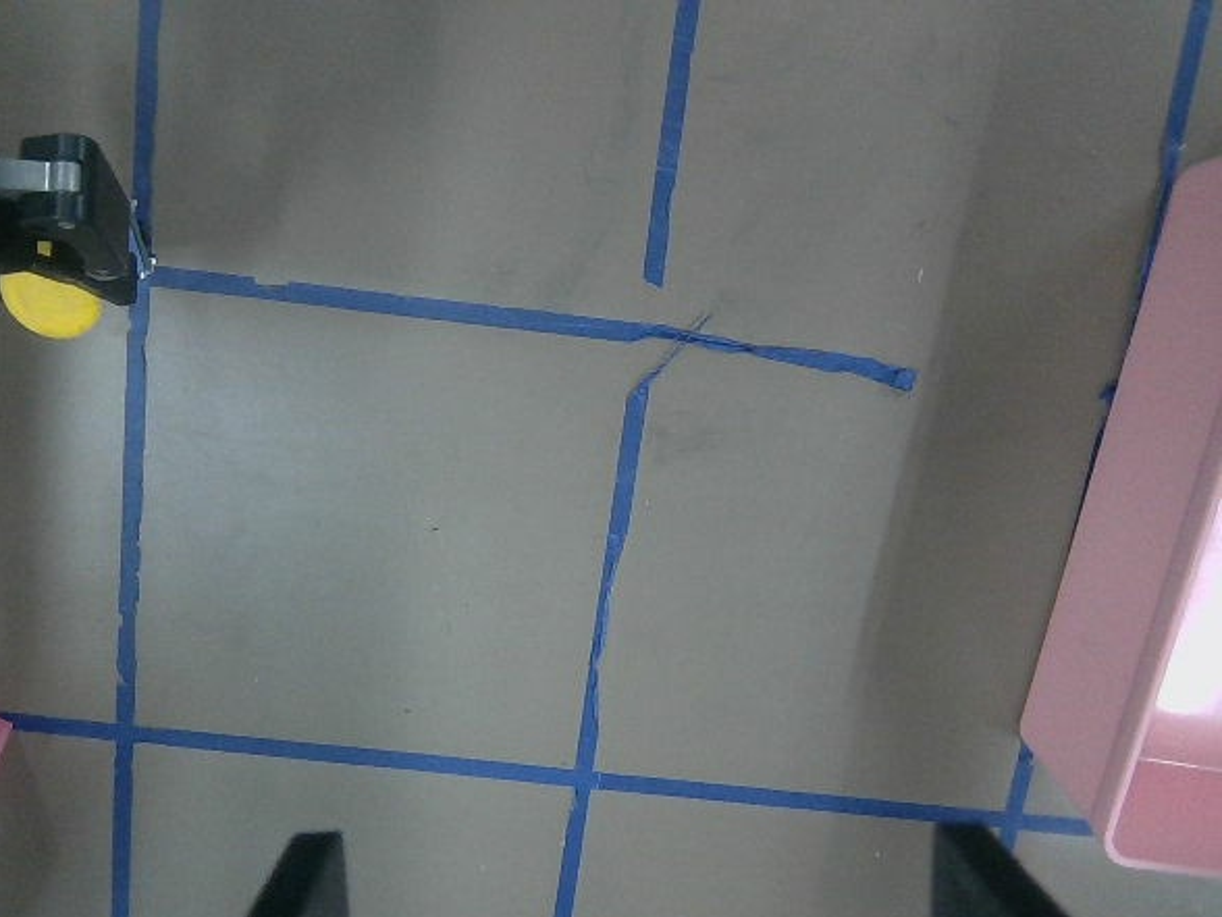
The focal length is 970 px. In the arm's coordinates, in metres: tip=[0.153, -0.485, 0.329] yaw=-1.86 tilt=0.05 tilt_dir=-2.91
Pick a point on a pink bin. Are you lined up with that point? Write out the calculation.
Pink bin: pixel (1123, 716)
Where the gripper would land: (573, 521)
Gap right in the picture ~ 0.234 m
Gap up in the picture ~ -0.076 m
Picture right, in the arm's axes = (cos(yaw), sin(yaw)) = (cos(-1.86), sin(-1.86)) = (-0.285, -0.958)
Picture up, in the arm's axes = (-sin(yaw), cos(yaw)) = (0.958, -0.285)
Move = gap right * picture right + gap up * picture up = 0.234 * (-0.285, -0.958) + (-0.076) * (0.958, -0.285) = (-0.139, -0.203) m
Target = tip + move = (0.153, -0.485) + (-0.139, -0.203) = (0.014, -0.688) m
Length of the move = sqrt((-0.139)**2 + (-0.203)**2) = 0.246 m
Lined up (within 0.02 m)? 0.246 >= 0.02, so no
